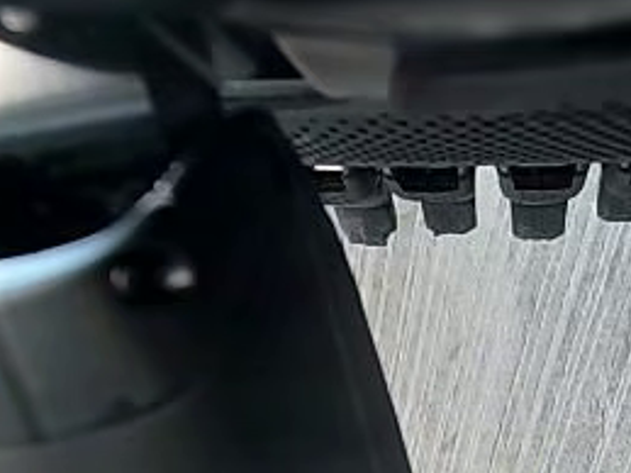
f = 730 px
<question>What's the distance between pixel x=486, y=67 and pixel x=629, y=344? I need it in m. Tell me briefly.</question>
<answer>The distance from pixel x=486, y=67 to pixel x=629, y=344 is 0.800 m.</answer>
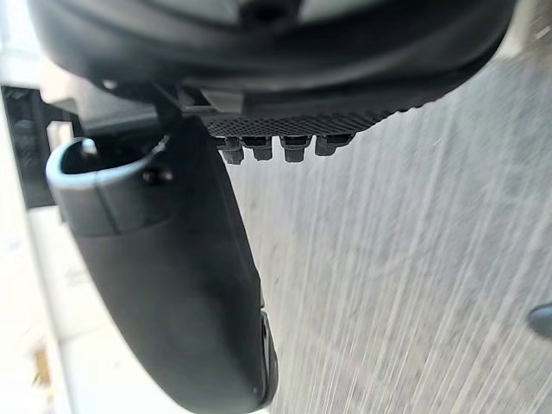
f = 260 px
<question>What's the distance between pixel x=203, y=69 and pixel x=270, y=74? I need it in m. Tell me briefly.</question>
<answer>The distance from pixel x=203, y=69 to pixel x=270, y=74 is 0.013 m.</answer>
